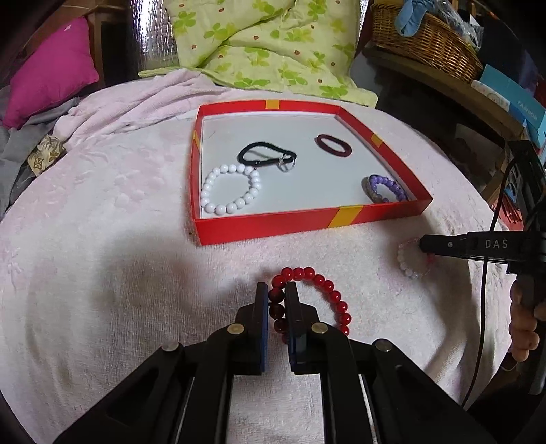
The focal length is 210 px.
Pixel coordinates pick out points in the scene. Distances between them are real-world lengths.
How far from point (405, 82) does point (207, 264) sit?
121.4cm

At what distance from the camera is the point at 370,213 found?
0.183 meters

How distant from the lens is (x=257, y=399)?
10.1 cm

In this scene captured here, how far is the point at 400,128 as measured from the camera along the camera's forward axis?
18.41 inches

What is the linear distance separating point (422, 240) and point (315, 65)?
741mm

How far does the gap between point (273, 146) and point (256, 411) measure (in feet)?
0.798

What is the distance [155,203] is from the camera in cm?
18.8

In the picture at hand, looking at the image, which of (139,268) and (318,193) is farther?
(318,193)

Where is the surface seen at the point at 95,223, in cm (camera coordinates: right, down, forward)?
(-18.6, -1.1, 16.2)

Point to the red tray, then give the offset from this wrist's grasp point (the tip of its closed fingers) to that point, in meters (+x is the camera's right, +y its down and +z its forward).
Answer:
(307, 222), offset (0.029, -0.045, 0.041)

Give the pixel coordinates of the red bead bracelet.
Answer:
[320,293]

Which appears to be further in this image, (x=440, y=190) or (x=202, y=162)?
(x=440, y=190)

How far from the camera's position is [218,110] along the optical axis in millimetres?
303

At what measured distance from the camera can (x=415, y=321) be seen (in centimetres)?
13.8

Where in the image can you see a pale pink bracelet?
(409, 263)

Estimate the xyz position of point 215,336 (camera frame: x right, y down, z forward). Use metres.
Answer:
(-0.021, 0.038, 0.070)

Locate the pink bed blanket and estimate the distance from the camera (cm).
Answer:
(102, 273), 13.4 cm

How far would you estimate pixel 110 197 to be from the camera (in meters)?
0.185

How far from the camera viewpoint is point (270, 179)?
0.709ft

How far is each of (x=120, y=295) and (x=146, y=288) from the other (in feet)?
0.080
